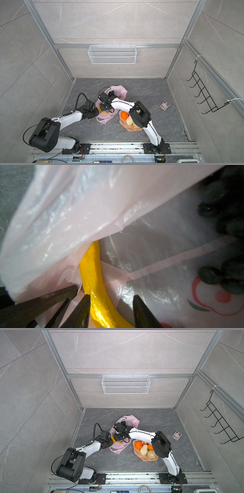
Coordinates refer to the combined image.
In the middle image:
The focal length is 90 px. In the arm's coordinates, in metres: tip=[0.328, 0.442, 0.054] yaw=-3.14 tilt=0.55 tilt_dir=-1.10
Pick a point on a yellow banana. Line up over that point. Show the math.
Yellow banana: pixel (91, 272)
Where the gripper would land: (118, 284)
Gap right in the picture ≈ -0.032 m
Gap up in the picture ≈ 0.019 m
Picture right, in the arm's axes = (cos(yaw), sin(yaw)) = (cos(-3.14), sin(-3.14)) = (-1.000, -0.002)
Picture up, in the arm's axes = (-sin(yaw), cos(yaw)) = (0.002, -1.000)
Move = gap right × picture right + gap up × picture up = -0.032 × (-1.000, -0.002) + 0.019 × (0.002, -1.000) = (0.032, -0.019) m
Target = tip + move = (0.328, 0.442) + (0.032, -0.019) = (0.360, 0.423) m
Distance to move = √(0.032² + (-0.019)²) = 0.037 m
Lined up already (within 0.02 m)? 0.037 ≥ 0.02, so no
